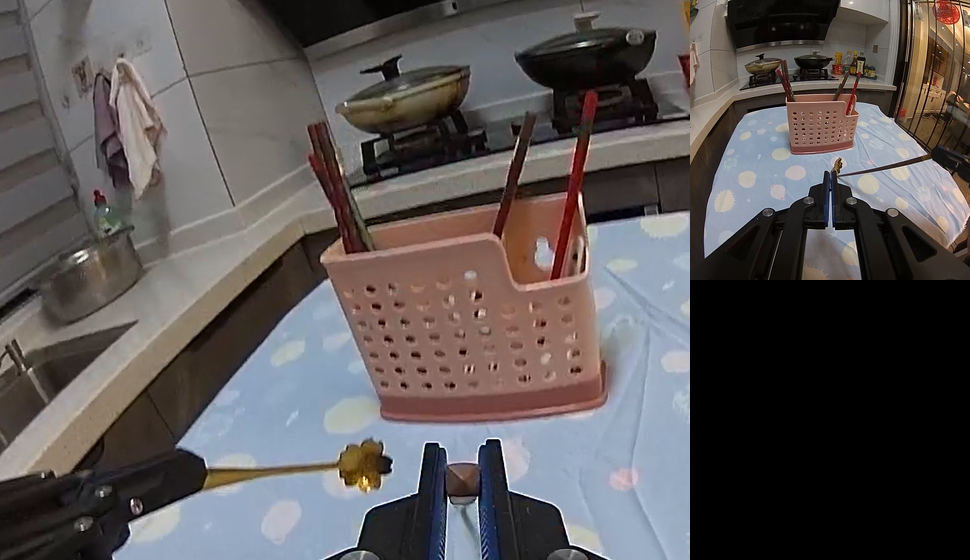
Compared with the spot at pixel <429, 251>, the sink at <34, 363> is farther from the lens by 596 mm.
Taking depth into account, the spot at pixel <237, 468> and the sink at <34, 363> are 735 mm apart.
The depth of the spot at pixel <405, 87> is 1076 mm.
